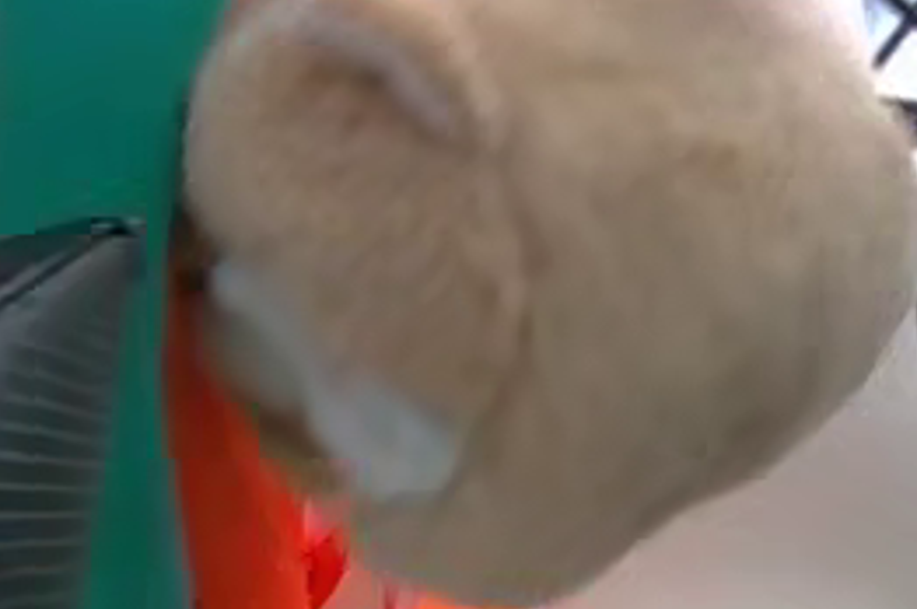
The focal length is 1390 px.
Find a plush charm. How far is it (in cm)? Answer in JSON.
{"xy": [558, 197], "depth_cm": 11.6}
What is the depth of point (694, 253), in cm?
11.7
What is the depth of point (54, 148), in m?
0.117
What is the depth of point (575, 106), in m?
0.117
